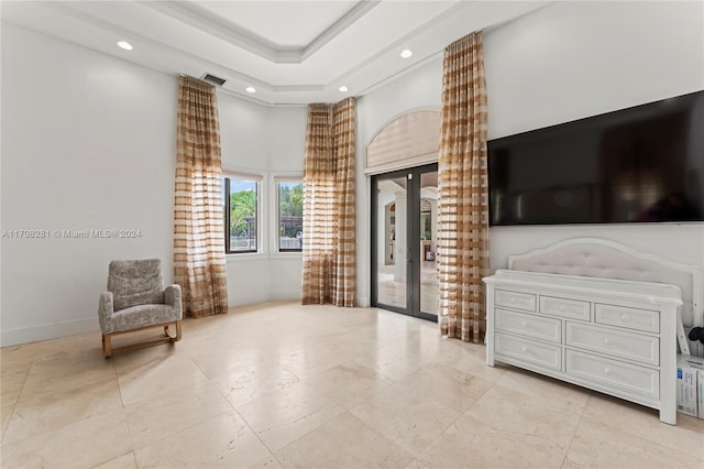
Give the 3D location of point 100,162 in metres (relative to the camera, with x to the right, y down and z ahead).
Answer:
(-3.23, -0.92, 3.83)

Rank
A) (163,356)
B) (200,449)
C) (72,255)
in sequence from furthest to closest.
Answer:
(72,255) → (163,356) → (200,449)

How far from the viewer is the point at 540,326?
2.54m

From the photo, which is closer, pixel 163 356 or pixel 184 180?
pixel 163 356

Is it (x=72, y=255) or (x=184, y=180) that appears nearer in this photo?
(x=72, y=255)

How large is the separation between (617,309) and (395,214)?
2981mm

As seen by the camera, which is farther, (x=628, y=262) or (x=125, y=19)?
(x=125, y=19)

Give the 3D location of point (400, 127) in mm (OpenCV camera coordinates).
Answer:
(729, -1598, 4445)

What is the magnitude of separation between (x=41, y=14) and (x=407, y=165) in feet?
14.6

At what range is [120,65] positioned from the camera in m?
3.97

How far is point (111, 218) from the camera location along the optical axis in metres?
3.92

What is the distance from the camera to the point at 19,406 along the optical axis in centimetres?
216

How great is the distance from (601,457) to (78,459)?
114 inches

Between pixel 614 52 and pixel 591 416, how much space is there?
116 inches

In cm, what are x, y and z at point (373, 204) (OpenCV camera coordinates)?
(36, -51, 505)

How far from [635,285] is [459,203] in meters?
1.70

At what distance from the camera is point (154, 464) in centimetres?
162

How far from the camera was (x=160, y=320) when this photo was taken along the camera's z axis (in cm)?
327

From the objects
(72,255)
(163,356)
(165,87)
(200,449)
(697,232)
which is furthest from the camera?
(165,87)

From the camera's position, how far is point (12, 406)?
2158 mm

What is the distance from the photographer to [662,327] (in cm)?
199

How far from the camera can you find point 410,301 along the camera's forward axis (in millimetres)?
4469

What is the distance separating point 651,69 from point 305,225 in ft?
14.7
